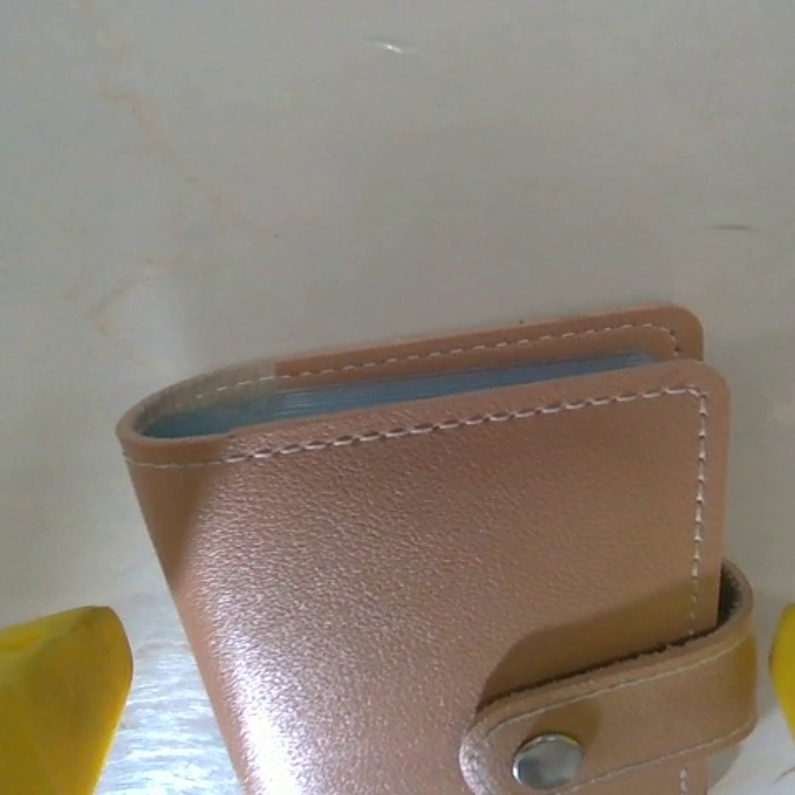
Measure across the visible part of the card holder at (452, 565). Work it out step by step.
Real size ≈ 6.7 cm
Edge pixels: (183, 620), (721, 543)
Size in the image = √((721 - 183)² + (620 - 543)²) = 543 px
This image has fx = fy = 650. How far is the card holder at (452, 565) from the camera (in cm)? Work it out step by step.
Depth = focal length × real size / size in the image = 650 × 6.7 / 543 = 8.0 cm
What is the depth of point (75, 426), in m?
0.10
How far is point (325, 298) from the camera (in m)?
0.09
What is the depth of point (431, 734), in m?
0.08
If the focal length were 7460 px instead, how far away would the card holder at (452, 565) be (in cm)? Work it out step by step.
Depth = focal length × real size / size in the image = 7460 × 6.7 / 543 = 92.0 cm
